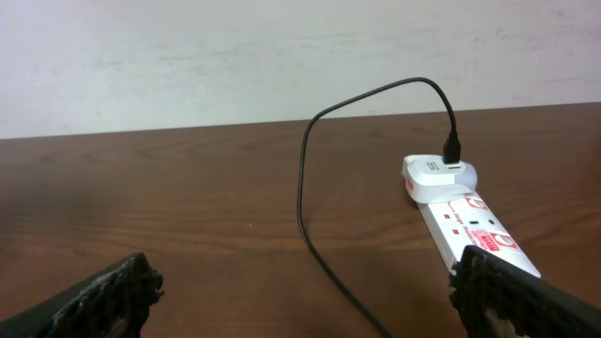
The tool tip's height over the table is 16.2 cm.
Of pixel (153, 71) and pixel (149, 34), pixel (149, 34) is higher.
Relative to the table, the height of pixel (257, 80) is 8.5 cm.
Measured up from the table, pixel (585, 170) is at 0.0 cm.
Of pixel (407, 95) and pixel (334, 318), pixel (334, 318) is lower.
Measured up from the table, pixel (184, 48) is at 15.4 cm.
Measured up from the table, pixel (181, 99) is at 6.0 cm.
